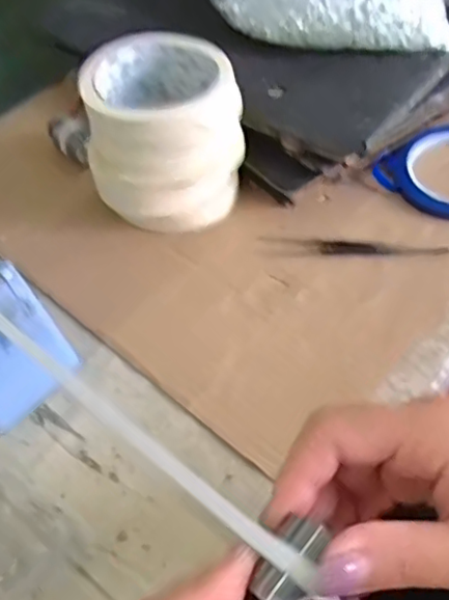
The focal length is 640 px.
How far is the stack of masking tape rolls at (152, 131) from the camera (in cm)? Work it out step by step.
Endpoints: (160, 31), (160, 232)
Real size ≈ 14.2 cm
Size in pixels = 232 - 31 = 201 px
Distance = focal length * real size / size in pixels = 640 * 14.2 / 201 = 45.2 cm
